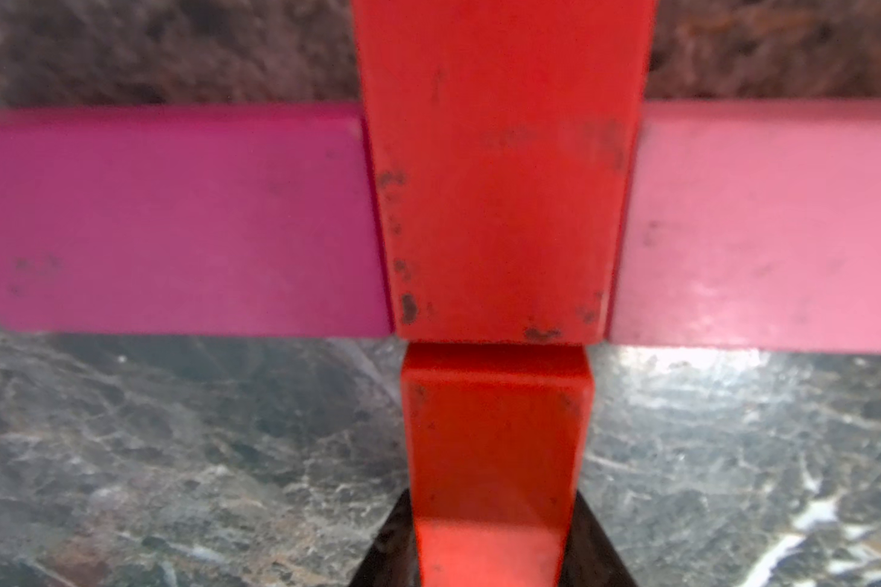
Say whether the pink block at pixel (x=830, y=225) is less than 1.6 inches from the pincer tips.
No
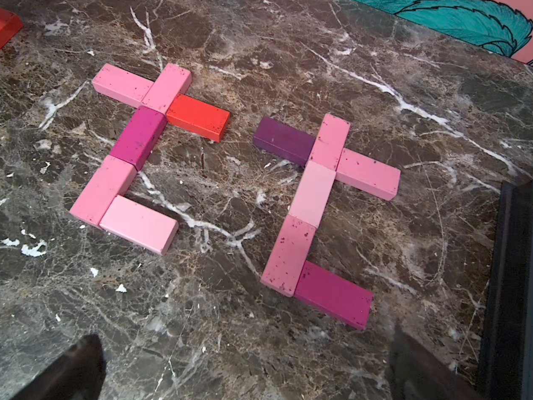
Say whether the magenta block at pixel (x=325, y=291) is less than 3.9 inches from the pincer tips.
No
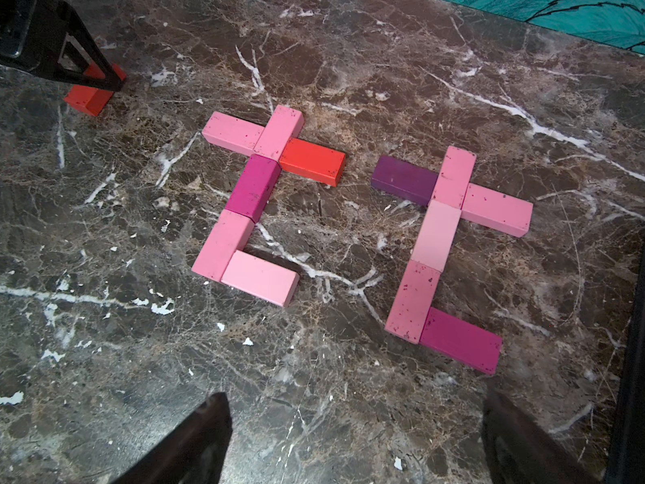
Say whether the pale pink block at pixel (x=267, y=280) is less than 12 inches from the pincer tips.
Yes
